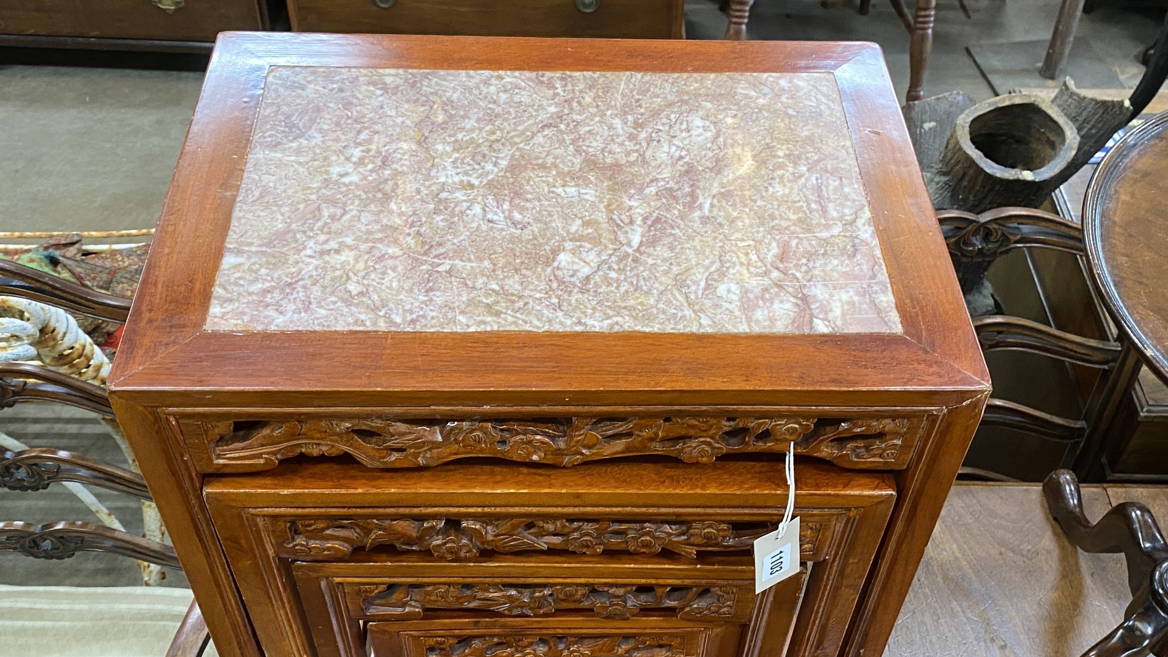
Please work out how wide the auction tag at x=780, y=539 is. Measure in centimetres. Reply in plain English.

Approximately 2.7 cm.

Looking at this picture, how long is the auction tag at x=780, y=539 in centimetres? Reply in plain English.

Approximately 9.9 cm.

Could you work out the distance between the auction tag at x=780, y=539 and the carved wooden frieze at x=545, y=439 in centimetres? Reply in plain English.

Approximately 16.5 cm.

